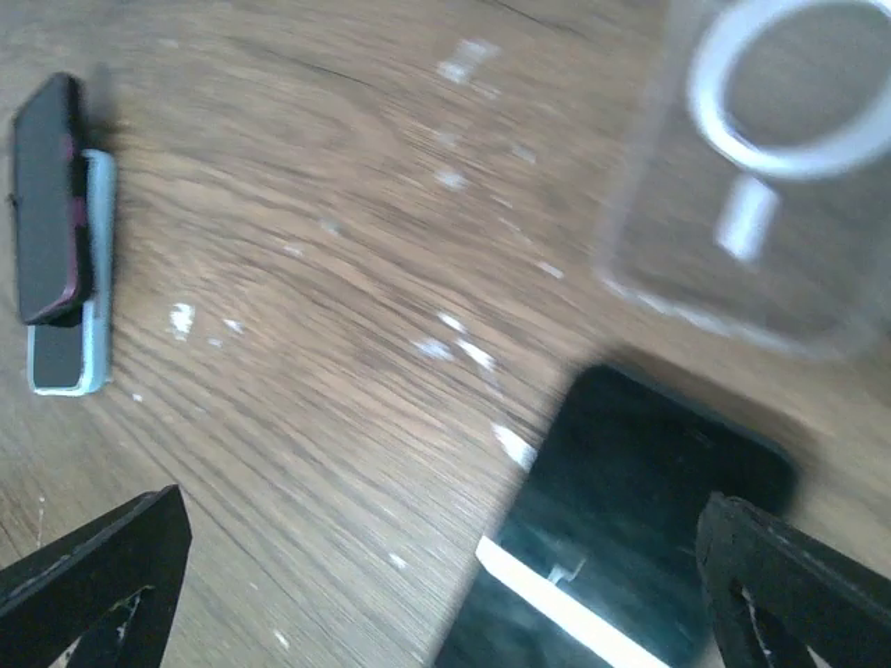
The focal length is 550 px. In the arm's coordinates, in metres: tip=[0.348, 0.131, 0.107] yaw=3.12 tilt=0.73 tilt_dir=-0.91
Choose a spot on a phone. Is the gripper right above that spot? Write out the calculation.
Phone: at (613, 529)
Going straight down, the gripper lands at: (588, 468)
Error right in the picture ~ 0.007 m
Error up in the picture ~ -0.018 m
Picture right, in the arm's axes = (cos(yaw), sin(yaw)) = (cos(3.12), sin(3.12)) = (-1.000, 0.022)
Picture up, in the arm's axes = (-sin(yaw), cos(yaw)) = (-0.022, -1.000)
Move = error right * picture right + error up * picture up = 0.007 * (-1.000, 0.022) + (-0.018) * (-0.022, -1.000) = (-0.007, 0.018) m
Goal = tip + move = (0.348, 0.131) + (-0.007, 0.018) = (0.341, 0.149) m
Distance to move = sqrt((-0.007)**2 + 0.018**2) = 0.019 m
Lined up (within 0.02 m)? 0.019 < 0.02, so yes
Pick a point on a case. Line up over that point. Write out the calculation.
Case: at (773, 181)
Going straight down, the gripper lands at: (588, 468)
Error right in the picture ~ 0.055 m
Error up in the picture ~ 0.084 m
Picture right, in the arm's axes = (cos(yaw), sin(yaw)) = (cos(3.12), sin(3.12)) = (-1.000, 0.022)
Picture up, in the arm's axes = (-sin(yaw), cos(yaw)) = (-0.022, -1.000)
Move = error right * picture right + error up * picture up = 0.055 * (-1.000, 0.022) + 0.084 * (-0.022, -1.000) = (-0.057, -0.083) m
Goal = tip + move = (0.348, 0.131) + (-0.057, -0.083) = (0.291, 0.048) m
Distance to move = sqrt((-0.057)**2 + (-0.083)**2) = 0.101 m
Already lined up (within 0.02 m)? 0.101 >= 0.02, so no
